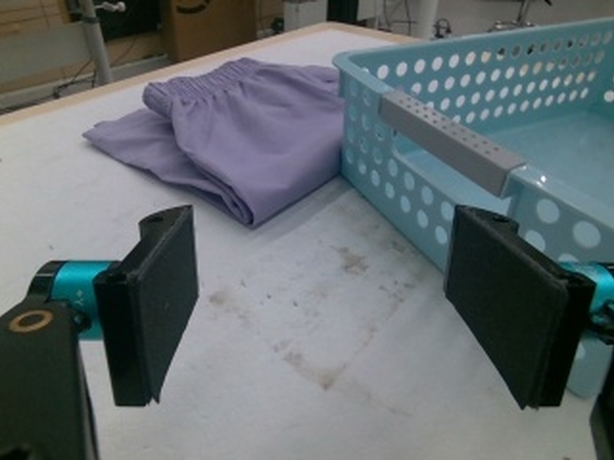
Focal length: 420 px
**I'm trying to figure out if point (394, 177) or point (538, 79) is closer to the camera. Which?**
point (394, 177)

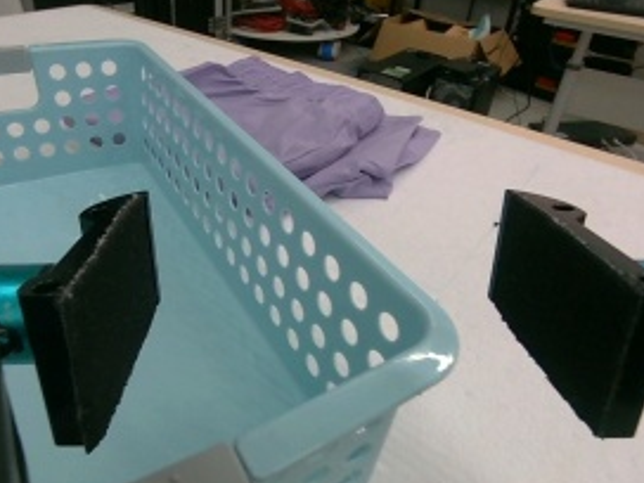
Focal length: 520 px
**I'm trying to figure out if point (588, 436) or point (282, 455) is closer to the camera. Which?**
point (282, 455)

